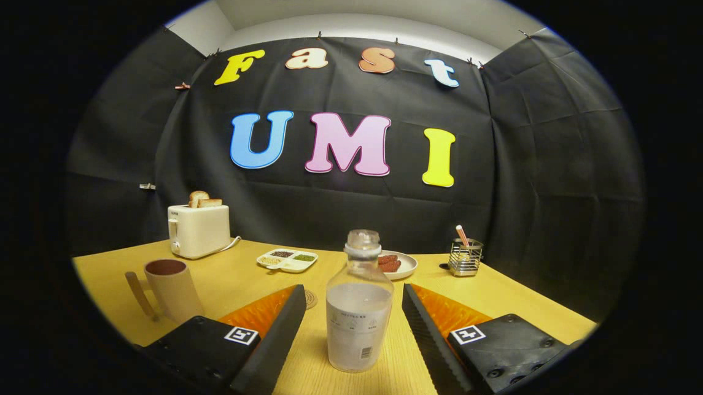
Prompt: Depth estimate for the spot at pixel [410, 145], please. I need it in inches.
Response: 31.7 in

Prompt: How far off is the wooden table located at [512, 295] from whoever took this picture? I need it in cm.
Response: 27.4 cm

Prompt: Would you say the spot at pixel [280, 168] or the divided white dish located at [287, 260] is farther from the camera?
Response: the spot at pixel [280, 168]

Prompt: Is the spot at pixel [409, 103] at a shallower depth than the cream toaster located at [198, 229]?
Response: no

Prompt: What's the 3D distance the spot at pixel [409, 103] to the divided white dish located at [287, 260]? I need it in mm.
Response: 885 mm

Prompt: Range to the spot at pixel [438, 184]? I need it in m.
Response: 0.799 m

